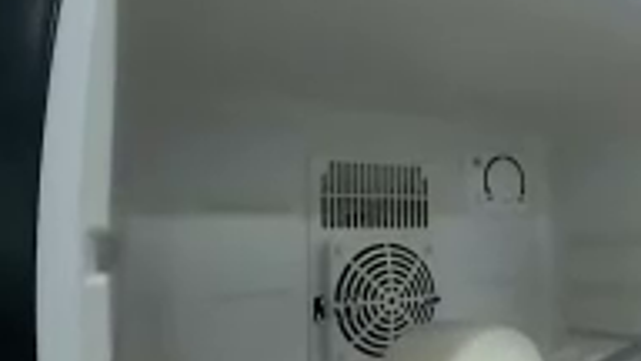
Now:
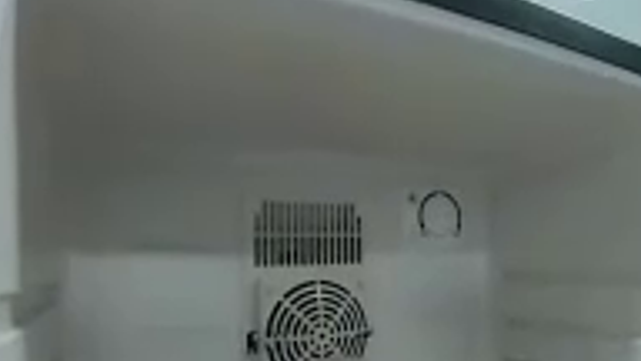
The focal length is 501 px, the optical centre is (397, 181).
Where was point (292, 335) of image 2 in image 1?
[361, 300]
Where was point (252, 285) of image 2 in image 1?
[320, 248]
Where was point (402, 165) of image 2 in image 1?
[467, 127]
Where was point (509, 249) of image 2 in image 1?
[574, 214]
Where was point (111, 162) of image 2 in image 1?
[174, 117]
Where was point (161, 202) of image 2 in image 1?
[226, 160]
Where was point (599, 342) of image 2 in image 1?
out of view
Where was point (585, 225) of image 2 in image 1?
out of view
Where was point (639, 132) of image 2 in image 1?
out of view
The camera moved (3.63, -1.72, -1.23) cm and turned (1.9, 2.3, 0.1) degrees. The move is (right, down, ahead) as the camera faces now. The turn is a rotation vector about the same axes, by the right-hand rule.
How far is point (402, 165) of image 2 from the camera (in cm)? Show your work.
In image 1: (467, 127)
Lens distortion: small
Corrected for the turn = (467, 127) rotated by (-1.9, -2.3, -0.1) degrees = (446, 144)
Shift in x = 446 - 402 = 44 px
Pixels from centre = 446 - 397 = 49 px
Depth = (focal length * move right - pixels from centre * move ahead) / shift = (501 * 3.63 - 49 * (-1.23)) / 44 = (1818.63 - (-60.27)) / 44 = 1878.9 / 44 = 42.7 cm
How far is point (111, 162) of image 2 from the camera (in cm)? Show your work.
In image 1: (174, 117)
Lens distortion: too large to triangulate
Estimated depth ≈ 29.9 cm
